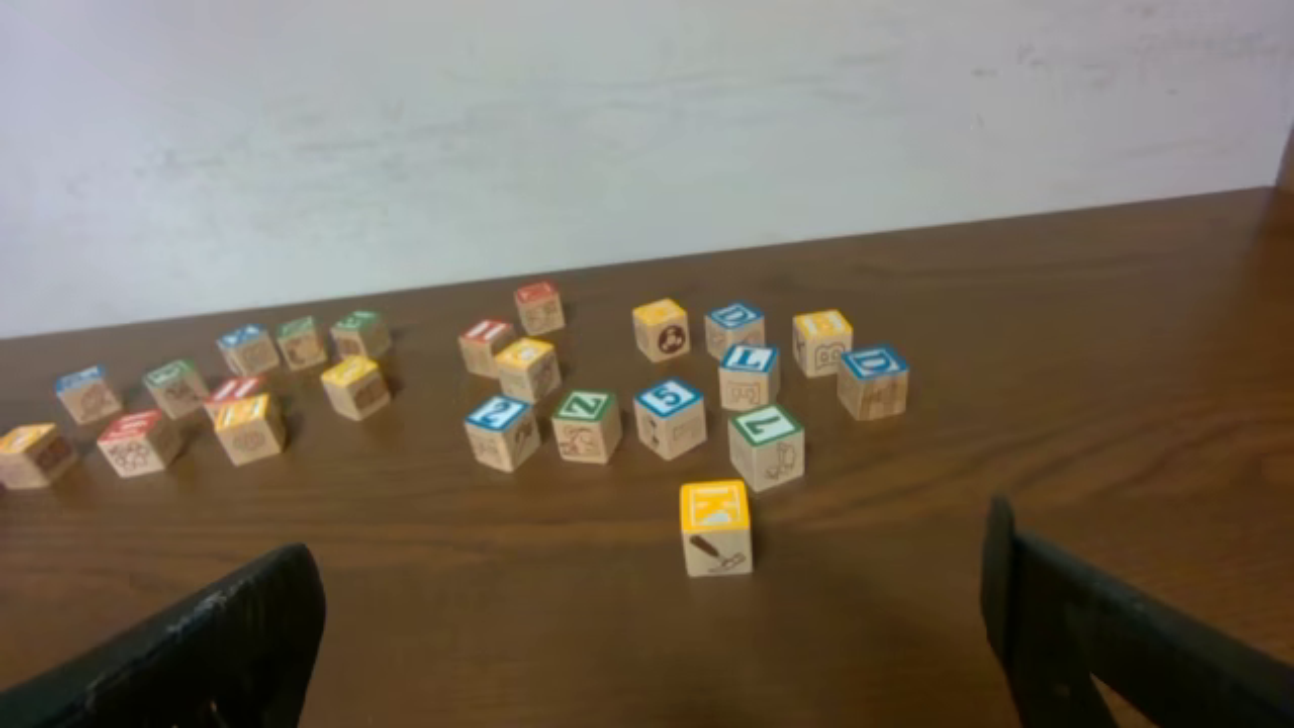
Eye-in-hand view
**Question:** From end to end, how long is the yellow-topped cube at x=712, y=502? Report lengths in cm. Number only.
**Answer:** 4.2

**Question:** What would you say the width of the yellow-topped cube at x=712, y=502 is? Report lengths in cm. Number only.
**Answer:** 2.9

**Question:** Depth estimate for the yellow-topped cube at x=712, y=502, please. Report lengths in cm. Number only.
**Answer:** 29.7

